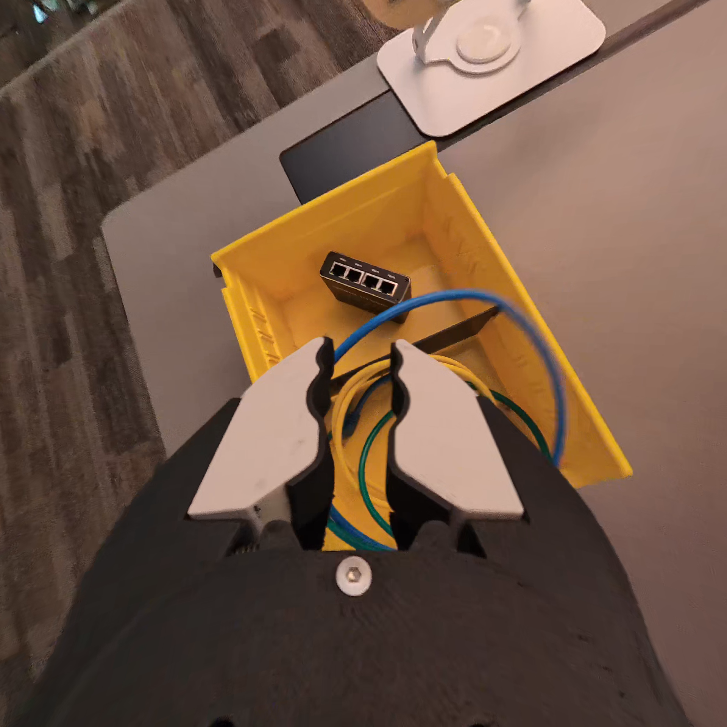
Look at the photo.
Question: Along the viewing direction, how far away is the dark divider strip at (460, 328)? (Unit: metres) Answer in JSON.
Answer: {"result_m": 0.262}

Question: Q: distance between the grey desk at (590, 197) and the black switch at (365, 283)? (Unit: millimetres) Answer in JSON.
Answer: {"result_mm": 256}

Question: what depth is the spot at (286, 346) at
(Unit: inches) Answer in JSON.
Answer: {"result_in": 12.6}

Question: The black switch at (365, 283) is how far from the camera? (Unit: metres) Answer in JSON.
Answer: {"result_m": 0.282}

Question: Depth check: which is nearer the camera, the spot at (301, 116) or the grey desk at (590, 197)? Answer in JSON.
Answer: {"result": "grey desk at (590, 197)"}

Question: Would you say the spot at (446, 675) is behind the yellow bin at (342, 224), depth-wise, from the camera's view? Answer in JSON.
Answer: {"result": false}

